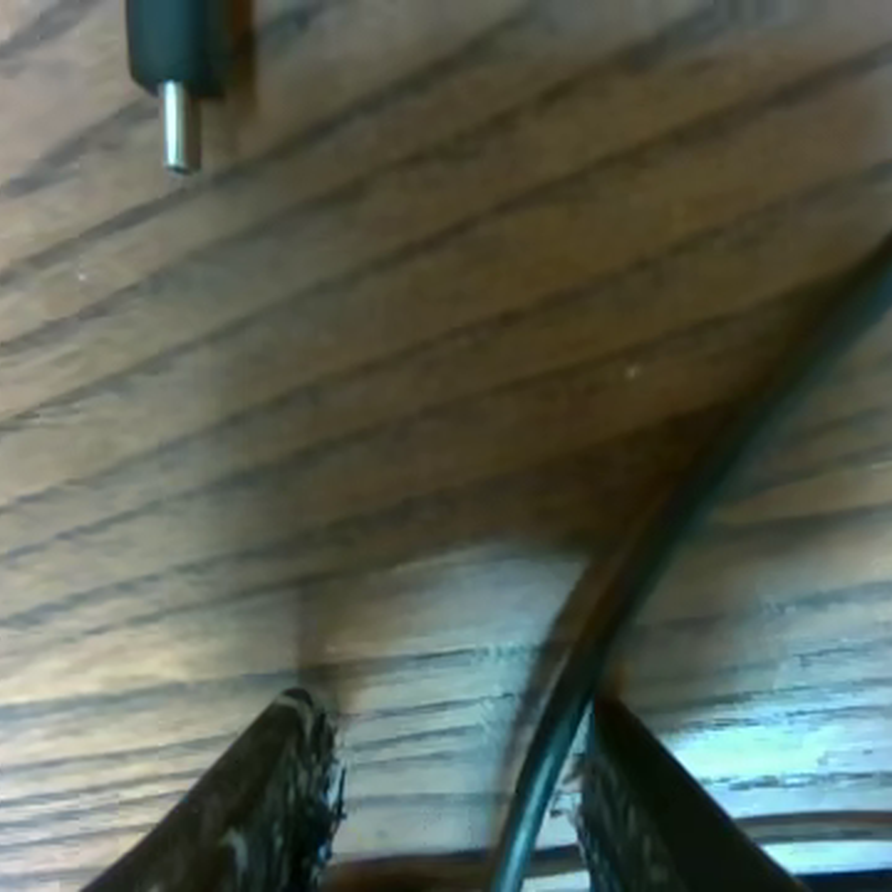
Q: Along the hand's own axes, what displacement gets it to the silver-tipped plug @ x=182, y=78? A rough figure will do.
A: 2 centimeters to the left, 7 centimeters up, 0 centimeters forward
